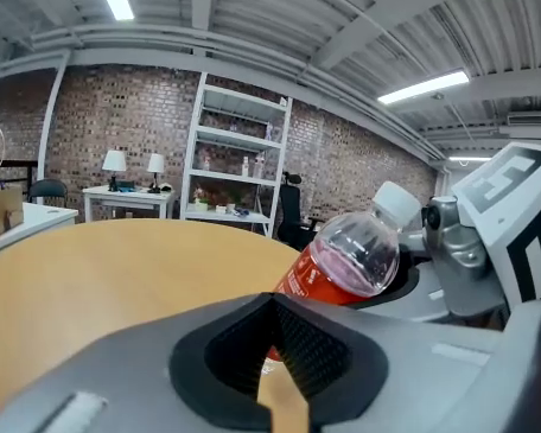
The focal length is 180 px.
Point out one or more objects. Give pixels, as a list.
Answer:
- bottle (348,260)

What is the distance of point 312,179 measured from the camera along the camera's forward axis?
2799mm

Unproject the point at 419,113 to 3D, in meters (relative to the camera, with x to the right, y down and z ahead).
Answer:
(3.024, -2.043, 2.643)

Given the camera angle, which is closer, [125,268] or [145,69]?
[125,268]

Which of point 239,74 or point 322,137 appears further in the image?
point 322,137

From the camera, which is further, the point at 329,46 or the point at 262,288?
the point at 329,46

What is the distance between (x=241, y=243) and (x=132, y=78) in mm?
2667

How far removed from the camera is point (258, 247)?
2.397 feet

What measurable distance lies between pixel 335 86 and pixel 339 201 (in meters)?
1.904

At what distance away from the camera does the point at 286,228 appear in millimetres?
2099

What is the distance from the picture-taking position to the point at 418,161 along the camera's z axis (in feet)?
12.562

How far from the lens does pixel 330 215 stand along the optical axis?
306.5cm

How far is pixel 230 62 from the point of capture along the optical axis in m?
1.954

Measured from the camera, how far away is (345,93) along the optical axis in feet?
7.402

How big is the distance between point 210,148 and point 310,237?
67.09 inches

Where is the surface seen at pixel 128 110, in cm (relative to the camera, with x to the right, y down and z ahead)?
(-180.9, -132.1, 168.4)

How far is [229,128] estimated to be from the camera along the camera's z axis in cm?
220.0

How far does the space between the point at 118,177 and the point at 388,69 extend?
3.997 m
